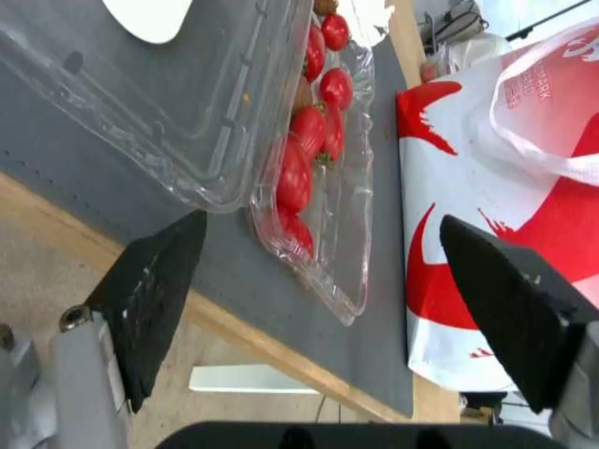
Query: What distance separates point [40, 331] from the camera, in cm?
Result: 65.8 centimetres
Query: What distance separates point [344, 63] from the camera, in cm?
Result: 28.2 centimetres
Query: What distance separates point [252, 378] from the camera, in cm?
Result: 81.4 centimetres
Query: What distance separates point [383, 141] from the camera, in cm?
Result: 36.2 centimetres
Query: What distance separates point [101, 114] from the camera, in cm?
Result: 10.5 centimetres
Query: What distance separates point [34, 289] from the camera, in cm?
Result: 65.7 centimetres
